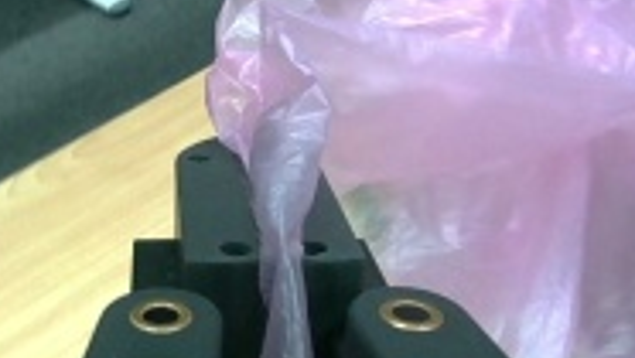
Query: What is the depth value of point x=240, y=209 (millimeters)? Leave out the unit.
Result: 96
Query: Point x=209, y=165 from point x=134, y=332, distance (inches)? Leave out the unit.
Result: 1.8
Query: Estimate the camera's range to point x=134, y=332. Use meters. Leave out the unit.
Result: 0.071
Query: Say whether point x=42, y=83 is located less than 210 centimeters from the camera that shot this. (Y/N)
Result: Y
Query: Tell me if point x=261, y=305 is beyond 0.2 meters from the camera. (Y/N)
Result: N
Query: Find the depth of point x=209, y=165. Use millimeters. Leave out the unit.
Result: 112
